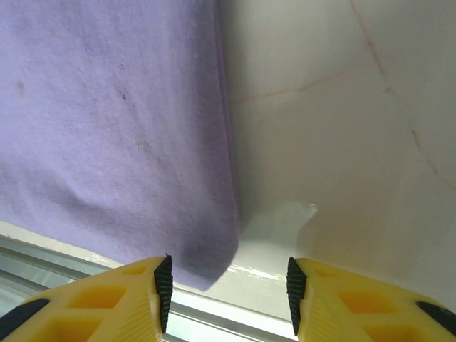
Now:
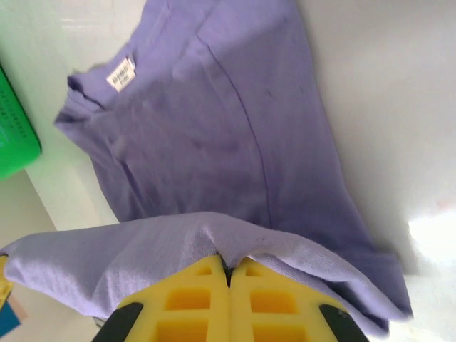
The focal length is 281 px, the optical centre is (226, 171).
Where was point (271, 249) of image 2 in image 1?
moved
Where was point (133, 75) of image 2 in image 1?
out of view
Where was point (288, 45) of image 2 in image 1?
out of view
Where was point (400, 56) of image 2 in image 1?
out of view
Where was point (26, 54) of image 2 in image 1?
out of view
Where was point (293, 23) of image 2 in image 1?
out of view
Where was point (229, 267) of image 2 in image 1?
on the gripper
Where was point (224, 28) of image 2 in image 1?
out of view
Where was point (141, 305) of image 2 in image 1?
on the gripper
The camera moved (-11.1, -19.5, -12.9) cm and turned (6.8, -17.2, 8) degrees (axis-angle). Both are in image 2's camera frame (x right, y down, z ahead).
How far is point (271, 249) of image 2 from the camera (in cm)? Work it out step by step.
Same point in image 1: it moved, so can't triangulate
Depth ≈ 9.7 cm
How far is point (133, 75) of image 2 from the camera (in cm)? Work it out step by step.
Same point in image 1: out of view, so can't triangulate
Depth ≈ 25.3 cm
